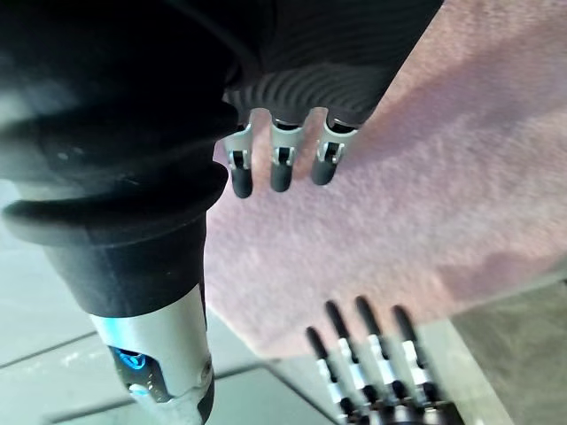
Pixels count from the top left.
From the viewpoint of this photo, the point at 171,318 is 2.7 in away.
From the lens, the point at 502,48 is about 7.0 in away.
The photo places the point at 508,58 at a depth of 7.2 in.
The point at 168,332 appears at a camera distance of 2.8 in.
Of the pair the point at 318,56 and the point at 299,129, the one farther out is the point at 299,129.
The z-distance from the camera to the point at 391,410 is 8.6 in.
